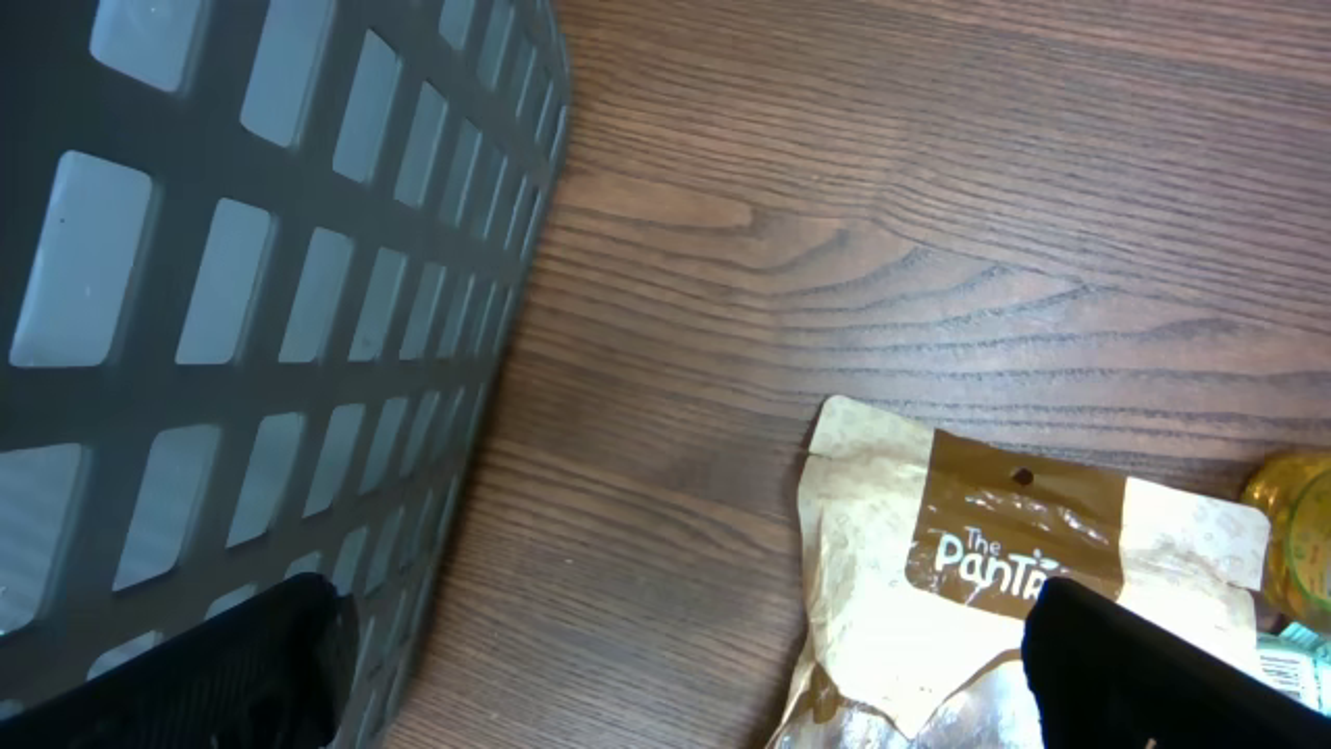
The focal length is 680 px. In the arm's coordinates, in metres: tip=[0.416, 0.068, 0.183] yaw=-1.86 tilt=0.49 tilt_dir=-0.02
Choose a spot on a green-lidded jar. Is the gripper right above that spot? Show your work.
Green-lidded jar: at (1286, 492)
Spot straight below the gripper: (728, 466)
Gap right in the image ≈ 0.194 m
Gap up in the image ≈ -0.002 m
Image right, in the arm's axes = (cos(yaw), sin(yaw)) = (cos(-1.86), sin(-1.86)) = (-0.285, -0.958)
Image up, in the arm's axes = (-sin(yaw), cos(yaw)) = (0.958, -0.285)
Move = gap right * image right + gap up * image up = 0.194 * (-0.285, -0.958) + (-0.002) * (0.958, -0.285) = (-0.057, -0.185) m
Goal = tip + move = (0.416, 0.068) + (-0.057, -0.185) = (0.359, -0.117) m
Distance to move = sqrt((-0.057)^2 + (-0.185)^2) = 0.194 m
Lined up (within 0.02 m)? 0.194 >= 0.02, so no
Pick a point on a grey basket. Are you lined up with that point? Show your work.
Grey basket: at (283, 157)
Spot straight below the gripper: (728, 466)
Gap right in the image ≈ -0.067 m
Gap up in the image ≈ 0.071 m
Image right, in the arm's axes = (cos(yaw), sin(yaw)) = (cos(-1.86), sin(-1.86)) = (-0.285, -0.958)
Image up, in the arm's axes = (-sin(yaw), cos(yaw)) = (0.958, -0.285)
Move = gap right * image right + gap up * image up = -0.067 * (-0.285, -0.958) + 0.071 * (0.958, -0.285) = (0.087, 0.044) m
Goal = tip + move = (0.416, 0.068) + (0.087, 0.044) = (0.503, 0.112) m
Distance to move = sqrt(0.087^2 + 0.044^2) = 0.097 m
Lined up (within 0.02 m)? 0.097 >= 0.02, so no
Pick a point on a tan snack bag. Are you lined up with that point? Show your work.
Tan snack bag: at (945, 521)
Spot straight below the gripper: (728, 466)
Gap right in the image ≈ 0.078 m
Gap up in the image ≈ -0.014 m
Image right, in the arm's axes = (cos(yaw), sin(yaw)) = (cos(-1.86), sin(-1.86)) = (-0.285, -0.958)
Image up, in the arm's axes = (-sin(yaw), cos(yaw)) = (0.958, -0.285)
Move = gap right * image right + gap up * image up = 0.078 * (-0.285, -0.958) + (-0.014) * (0.958, -0.285) = (-0.036, -0.071) m
Goal = tip + move = (0.416, 0.068) + (-0.036, -0.071) = (0.380, -0.003) m
Distance to move = sqrt((-0.036)^2 + (-0.071)^2) = 0.080 m
Lined up (within 0.02 m)? 0.080 >= 0.02, so no
